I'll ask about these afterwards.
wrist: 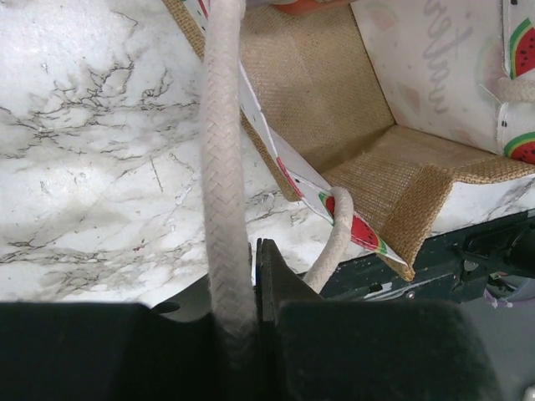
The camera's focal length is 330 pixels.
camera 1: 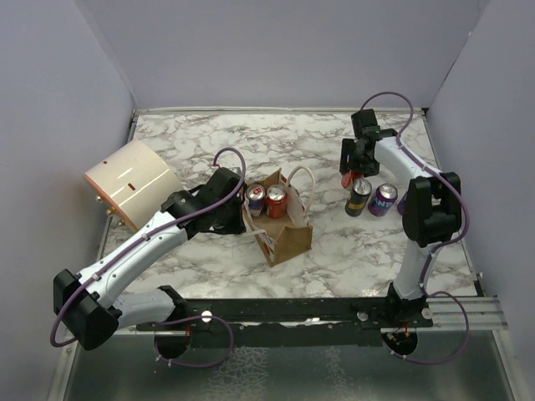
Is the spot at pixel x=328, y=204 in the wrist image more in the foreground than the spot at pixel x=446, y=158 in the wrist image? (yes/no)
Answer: Yes.
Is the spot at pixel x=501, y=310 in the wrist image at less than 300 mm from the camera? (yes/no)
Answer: No.
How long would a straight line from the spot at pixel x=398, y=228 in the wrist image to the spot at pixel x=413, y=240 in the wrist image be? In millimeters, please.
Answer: 12 mm.
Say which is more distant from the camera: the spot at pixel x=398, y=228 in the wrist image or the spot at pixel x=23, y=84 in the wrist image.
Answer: The spot at pixel x=23, y=84 in the wrist image.
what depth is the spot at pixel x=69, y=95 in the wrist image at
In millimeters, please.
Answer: 230 mm.
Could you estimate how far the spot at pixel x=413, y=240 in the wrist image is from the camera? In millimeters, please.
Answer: 180 mm.
